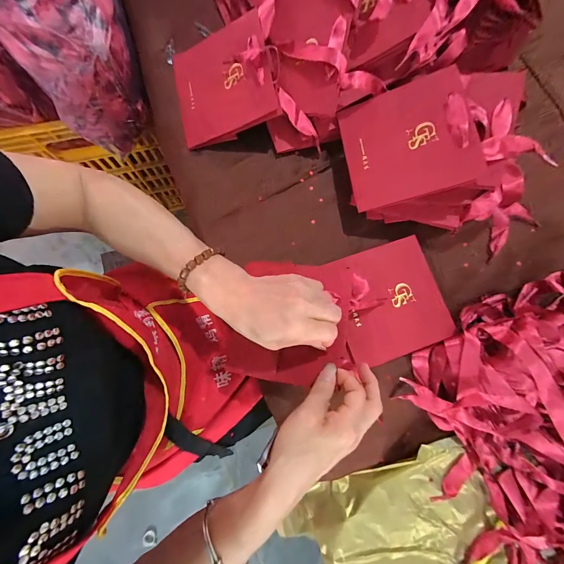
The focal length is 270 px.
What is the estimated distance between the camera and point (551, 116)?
1.442 feet

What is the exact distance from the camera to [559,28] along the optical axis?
495mm

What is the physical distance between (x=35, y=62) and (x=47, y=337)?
0.451m

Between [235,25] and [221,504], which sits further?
[235,25]

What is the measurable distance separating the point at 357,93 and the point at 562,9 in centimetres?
51.5

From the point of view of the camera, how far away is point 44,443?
0.602 feet

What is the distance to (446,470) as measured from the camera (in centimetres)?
33.8

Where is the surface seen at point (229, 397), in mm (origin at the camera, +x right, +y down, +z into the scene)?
(-79, 174, 415)

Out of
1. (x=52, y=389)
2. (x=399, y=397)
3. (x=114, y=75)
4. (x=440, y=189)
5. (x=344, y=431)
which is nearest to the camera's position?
(x=52, y=389)

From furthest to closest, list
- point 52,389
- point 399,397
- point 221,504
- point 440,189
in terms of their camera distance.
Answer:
point 399,397, point 440,189, point 221,504, point 52,389

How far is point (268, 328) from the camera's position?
242 mm

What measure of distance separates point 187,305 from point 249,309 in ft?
0.724

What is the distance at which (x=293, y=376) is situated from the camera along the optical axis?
30.2 cm

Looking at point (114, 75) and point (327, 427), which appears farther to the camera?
point (114, 75)

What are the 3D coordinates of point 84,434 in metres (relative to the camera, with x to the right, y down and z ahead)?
(-0.145, 0.112, 0.202)

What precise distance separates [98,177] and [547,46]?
74.7 centimetres

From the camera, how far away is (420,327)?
34.6cm

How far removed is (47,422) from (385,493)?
35.8cm

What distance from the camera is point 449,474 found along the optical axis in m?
0.337

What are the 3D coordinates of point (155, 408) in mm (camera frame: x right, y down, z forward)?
(-142, 143, 309)

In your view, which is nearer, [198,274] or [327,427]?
[327,427]

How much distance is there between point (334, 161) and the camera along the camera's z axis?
39.3 cm

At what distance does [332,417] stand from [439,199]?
0.290 meters
